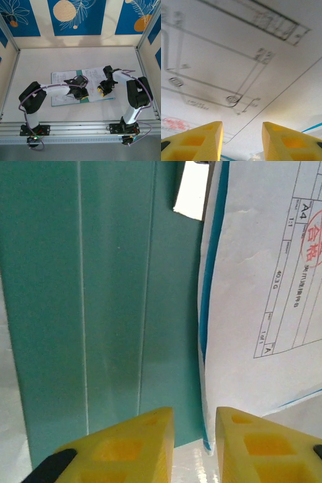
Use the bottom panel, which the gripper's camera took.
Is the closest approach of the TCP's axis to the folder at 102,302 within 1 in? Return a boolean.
False
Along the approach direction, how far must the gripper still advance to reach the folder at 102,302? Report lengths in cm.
0.7 cm from the fingertips.
